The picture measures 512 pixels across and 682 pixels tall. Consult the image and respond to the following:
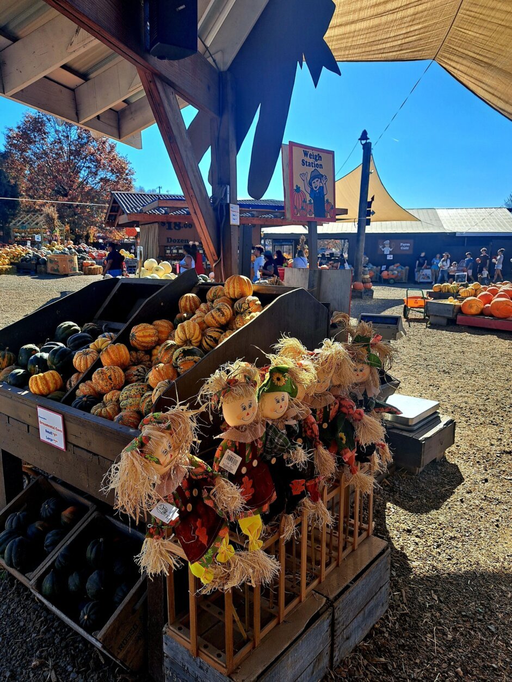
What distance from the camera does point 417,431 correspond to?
376 centimetres

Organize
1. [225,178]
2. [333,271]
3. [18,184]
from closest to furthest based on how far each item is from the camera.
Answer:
[333,271]
[225,178]
[18,184]

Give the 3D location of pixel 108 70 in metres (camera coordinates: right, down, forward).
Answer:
(-1.56, -2.86, 4.43)

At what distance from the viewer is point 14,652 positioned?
213cm

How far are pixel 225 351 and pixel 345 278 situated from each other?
1639 mm

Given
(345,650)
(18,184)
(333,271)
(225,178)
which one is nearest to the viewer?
(345,650)

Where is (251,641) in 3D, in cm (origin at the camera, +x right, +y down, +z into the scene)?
(-2, 120, 167)

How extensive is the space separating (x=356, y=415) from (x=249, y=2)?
3.81 m

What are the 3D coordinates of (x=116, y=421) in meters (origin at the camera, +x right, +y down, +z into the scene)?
(-0.73, 0.42, 2.17)

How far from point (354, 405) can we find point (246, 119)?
3590mm

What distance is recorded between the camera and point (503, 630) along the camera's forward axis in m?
2.21

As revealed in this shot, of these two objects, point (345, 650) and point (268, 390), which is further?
point (345, 650)

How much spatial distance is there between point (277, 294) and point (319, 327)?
0.37 m

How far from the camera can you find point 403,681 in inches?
75.9

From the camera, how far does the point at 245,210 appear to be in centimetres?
1688

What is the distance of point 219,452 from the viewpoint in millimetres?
1637

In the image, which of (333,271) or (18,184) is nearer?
(333,271)

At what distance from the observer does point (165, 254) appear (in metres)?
16.5

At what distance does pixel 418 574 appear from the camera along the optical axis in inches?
103

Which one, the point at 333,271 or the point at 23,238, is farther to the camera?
the point at 23,238

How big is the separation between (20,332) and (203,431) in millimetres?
2278

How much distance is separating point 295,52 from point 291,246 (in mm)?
26873

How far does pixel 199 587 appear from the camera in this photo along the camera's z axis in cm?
185
